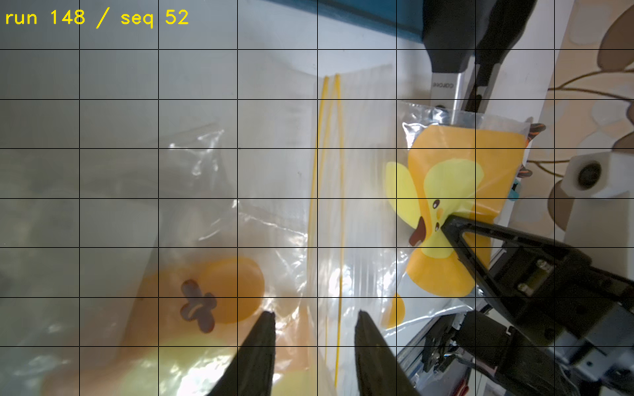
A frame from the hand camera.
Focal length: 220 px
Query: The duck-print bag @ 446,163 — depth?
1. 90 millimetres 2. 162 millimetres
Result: 2
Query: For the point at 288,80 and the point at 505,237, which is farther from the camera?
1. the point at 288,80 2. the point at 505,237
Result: 2
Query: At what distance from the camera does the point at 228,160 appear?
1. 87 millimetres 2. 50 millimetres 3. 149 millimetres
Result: 1
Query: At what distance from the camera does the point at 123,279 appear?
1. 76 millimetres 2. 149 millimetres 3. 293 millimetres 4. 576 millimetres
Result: 1
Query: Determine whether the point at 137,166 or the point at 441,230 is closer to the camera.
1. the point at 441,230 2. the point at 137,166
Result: 2
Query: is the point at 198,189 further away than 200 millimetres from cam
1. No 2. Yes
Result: 1
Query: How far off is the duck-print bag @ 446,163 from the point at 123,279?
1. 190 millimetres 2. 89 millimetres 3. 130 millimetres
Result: 1
